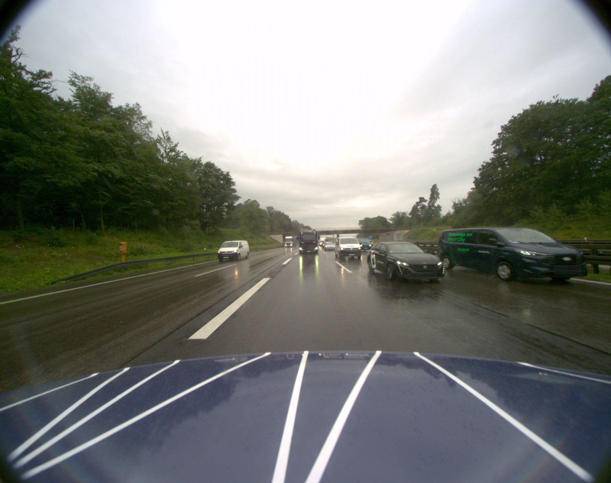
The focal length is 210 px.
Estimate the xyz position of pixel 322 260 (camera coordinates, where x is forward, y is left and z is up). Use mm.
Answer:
(18738, -1401, -1433)

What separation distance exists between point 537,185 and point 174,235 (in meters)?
62.0

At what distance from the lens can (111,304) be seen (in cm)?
644

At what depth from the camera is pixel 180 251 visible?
2391 centimetres

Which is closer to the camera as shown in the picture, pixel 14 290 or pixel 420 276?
pixel 420 276

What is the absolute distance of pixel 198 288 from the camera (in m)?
8.38

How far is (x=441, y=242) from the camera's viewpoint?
11018mm

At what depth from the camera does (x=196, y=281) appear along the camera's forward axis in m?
9.92

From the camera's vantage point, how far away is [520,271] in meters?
7.20

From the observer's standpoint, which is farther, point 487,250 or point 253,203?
point 253,203

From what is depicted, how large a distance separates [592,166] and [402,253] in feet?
170

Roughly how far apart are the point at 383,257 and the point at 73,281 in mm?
15011

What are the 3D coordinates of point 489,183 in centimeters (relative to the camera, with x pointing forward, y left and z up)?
(5619, -4797, 1583)

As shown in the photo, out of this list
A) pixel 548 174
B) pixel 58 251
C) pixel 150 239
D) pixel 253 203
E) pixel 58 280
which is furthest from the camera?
pixel 253 203

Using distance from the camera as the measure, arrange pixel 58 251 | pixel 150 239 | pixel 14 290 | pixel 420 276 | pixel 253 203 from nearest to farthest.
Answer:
pixel 420 276 → pixel 14 290 → pixel 58 251 → pixel 150 239 → pixel 253 203

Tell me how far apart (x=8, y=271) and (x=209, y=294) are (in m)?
11.3

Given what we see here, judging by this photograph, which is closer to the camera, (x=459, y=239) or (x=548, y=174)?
(x=459, y=239)

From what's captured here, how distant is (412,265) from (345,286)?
249 cm

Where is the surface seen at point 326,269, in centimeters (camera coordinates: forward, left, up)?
(1247, -113, -148)

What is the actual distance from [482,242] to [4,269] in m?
21.4

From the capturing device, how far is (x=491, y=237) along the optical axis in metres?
9.43

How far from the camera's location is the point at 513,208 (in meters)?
44.8

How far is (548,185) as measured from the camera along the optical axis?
41.8 metres
